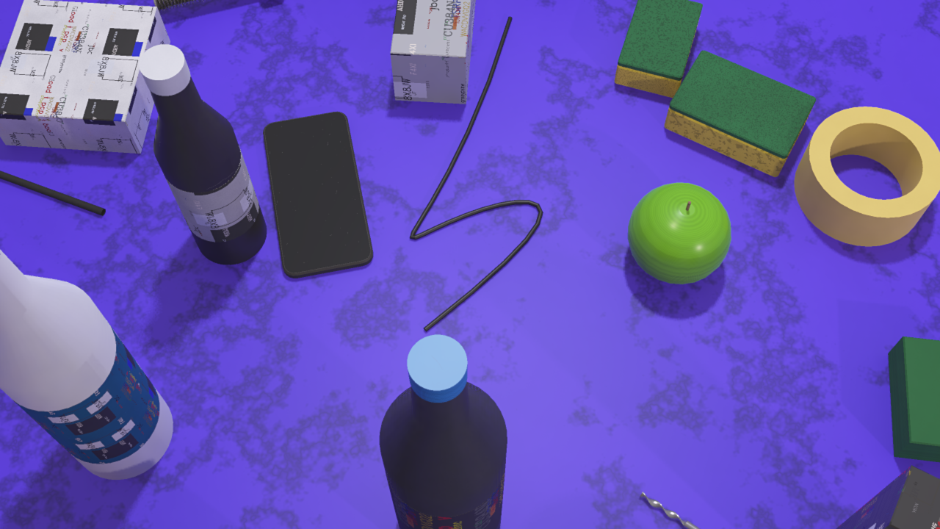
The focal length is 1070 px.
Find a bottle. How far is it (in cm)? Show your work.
Location: (202, 162)
Edges: (162, 170), (235, 136)
Apparent size = √((235 − 162)² + (170 − 136)²) = 81 px
Real size ≈ 5.8 cm
Depth = focal length × real size / apparent size = 1070 × 5.8 / 81 = 76.6 cm
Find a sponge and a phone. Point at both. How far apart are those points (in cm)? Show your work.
Sponge: pixel (739, 112), depth ≈ 92.7 cm
Phone: pixel (316, 195), depth ≈ 92.2 cm
Difference in the image plane ≈ 37.2 cm
Depth difference = 92.7 − 92.2 = 0.5 cm
Total distance = √(difference in the image plane² + depth difference²) = √(37.2² + 0.5²) = 37.2 cm
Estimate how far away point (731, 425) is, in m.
0.83
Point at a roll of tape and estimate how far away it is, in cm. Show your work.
Location: (881, 146)
Edges: (835, 238), (901, 115)
Apparent size = √((901 − 835)² + (238 − 115)²) = 140 px
Real size ≈ 11.9 cm
Depth = focal length × real size / apparent size = 1070 × 11.9 / 140 = 91.0 cm
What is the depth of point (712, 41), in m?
1.01
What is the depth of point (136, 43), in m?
0.95
